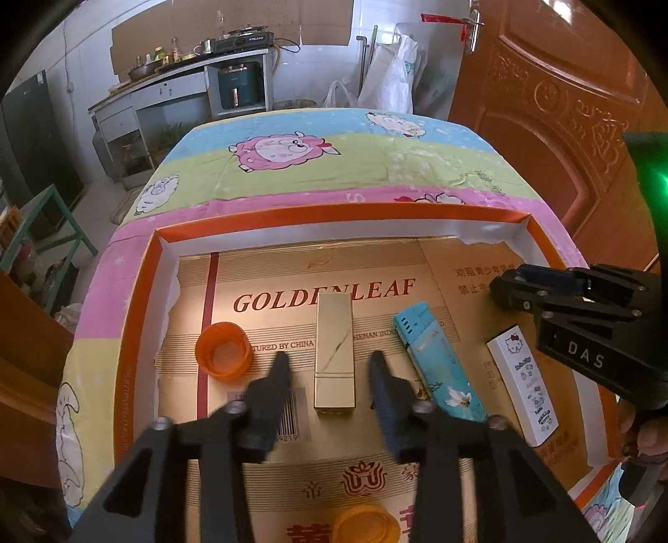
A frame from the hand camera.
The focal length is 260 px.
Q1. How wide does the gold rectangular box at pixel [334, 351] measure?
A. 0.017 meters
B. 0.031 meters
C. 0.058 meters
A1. A

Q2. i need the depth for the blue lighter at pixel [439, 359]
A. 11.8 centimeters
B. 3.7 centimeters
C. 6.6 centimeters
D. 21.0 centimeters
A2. A

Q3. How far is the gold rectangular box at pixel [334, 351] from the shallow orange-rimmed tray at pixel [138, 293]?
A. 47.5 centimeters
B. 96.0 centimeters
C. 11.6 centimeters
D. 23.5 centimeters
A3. C

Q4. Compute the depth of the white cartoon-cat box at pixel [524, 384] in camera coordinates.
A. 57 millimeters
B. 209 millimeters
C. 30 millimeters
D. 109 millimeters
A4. D

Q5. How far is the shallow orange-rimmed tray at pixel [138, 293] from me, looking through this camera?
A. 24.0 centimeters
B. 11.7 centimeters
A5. B

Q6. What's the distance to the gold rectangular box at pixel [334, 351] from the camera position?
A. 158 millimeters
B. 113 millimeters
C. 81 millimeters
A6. B

